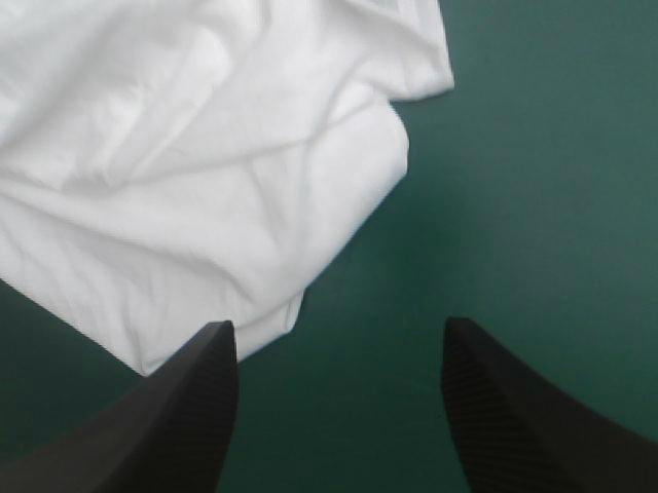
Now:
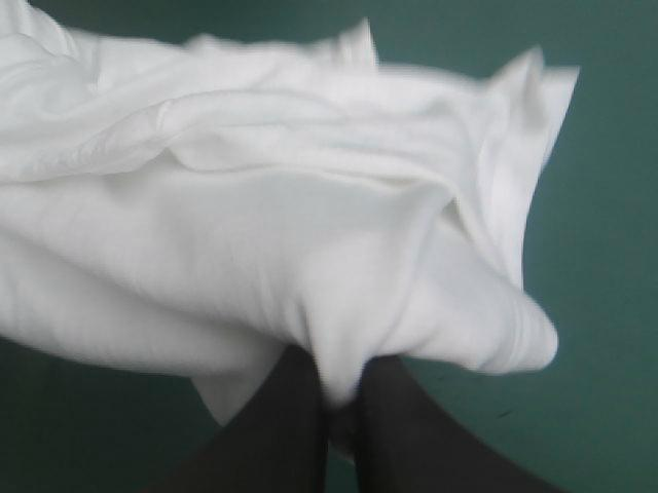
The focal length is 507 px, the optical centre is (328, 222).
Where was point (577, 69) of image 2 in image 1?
out of view
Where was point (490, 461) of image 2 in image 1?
on the gripper
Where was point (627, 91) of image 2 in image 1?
out of view
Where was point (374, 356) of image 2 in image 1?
on the gripper
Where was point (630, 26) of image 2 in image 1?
out of view
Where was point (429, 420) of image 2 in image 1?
on the gripper
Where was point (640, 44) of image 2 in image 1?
out of view
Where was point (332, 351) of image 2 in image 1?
moved
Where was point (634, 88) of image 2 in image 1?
out of view
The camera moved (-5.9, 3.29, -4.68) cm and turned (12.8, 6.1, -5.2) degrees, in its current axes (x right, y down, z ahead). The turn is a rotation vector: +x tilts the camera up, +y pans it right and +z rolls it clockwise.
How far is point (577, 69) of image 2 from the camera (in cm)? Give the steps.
Match in image 1: out of view, so can't triangulate
Estimated depth ≈ 28.9 cm
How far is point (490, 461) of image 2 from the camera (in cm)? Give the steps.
Match in image 1: it moves with the camera, so can't triangulate
Estimated depth ≈ 6.6 cm
